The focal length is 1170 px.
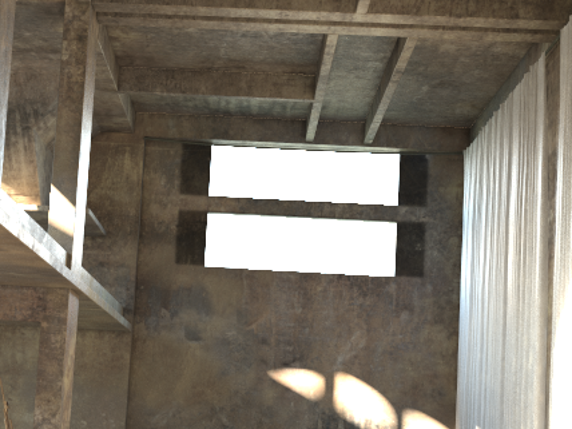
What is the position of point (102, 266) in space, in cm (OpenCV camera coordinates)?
(-453, 128, 2868)

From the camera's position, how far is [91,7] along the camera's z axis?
20.4 m

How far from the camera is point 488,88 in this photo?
1037 inches

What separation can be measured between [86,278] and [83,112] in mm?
3478

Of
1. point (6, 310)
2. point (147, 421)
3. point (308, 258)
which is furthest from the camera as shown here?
point (308, 258)

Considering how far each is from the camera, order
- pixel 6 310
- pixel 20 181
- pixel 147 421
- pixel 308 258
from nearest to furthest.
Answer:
pixel 6 310 < pixel 20 181 < pixel 147 421 < pixel 308 258

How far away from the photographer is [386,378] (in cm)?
2876

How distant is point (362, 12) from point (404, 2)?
2.40 ft

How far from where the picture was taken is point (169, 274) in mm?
29035

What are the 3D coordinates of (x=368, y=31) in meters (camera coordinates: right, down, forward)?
(1.42, -3.22, 21.29)

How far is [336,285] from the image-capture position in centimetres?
2912

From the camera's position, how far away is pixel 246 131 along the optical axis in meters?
29.4

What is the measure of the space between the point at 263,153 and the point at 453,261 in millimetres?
30448

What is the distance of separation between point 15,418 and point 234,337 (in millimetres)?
5730

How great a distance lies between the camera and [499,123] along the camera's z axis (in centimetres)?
2525

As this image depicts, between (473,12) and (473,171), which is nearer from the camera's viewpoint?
(473,12)

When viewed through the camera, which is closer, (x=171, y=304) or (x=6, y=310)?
(x=6, y=310)

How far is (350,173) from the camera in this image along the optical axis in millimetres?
58757

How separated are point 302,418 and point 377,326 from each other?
291cm

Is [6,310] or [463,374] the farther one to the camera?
[463,374]

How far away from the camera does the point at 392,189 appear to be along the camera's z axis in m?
58.1

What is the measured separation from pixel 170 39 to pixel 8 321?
720 cm

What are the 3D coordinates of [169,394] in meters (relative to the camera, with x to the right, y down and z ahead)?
(-2.87, 4.43, 28.50)
